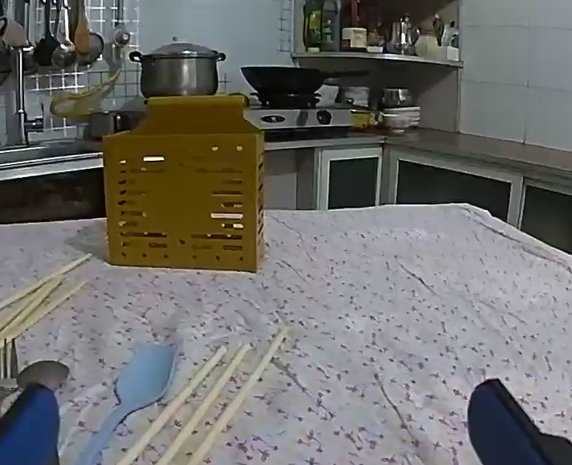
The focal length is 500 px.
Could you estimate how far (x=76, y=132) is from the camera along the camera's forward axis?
1.572 m

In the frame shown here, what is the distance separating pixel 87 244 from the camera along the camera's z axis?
20.64 inches

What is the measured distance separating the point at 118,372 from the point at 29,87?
1.444 meters

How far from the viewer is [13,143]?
1414mm

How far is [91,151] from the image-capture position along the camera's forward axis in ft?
4.084

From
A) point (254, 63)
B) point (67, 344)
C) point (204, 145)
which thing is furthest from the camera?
point (254, 63)

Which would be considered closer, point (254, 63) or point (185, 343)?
point (185, 343)

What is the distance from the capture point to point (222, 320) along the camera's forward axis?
14.44 inches

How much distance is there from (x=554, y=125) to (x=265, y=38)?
4.095 feet

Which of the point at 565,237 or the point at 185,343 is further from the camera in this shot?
the point at 565,237

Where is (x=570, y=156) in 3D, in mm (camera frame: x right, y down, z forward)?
(998, -266, 1513)

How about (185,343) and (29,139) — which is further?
(29,139)

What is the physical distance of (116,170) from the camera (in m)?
0.454

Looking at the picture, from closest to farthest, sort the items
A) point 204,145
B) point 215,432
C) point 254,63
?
point 215,432 → point 204,145 → point 254,63

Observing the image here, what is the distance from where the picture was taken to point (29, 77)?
1.397 meters

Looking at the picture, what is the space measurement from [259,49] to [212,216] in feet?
5.598

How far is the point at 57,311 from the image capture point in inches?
14.35

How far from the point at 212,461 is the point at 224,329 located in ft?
0.461

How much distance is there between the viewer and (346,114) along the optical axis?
167.1cm

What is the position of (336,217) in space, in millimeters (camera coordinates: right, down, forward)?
(66, -20, 650)

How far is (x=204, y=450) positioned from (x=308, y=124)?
1434mm

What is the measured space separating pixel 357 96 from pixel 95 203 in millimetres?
1344

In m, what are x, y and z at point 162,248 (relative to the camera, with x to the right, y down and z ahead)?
(-0.120, 0.015, 0.472)
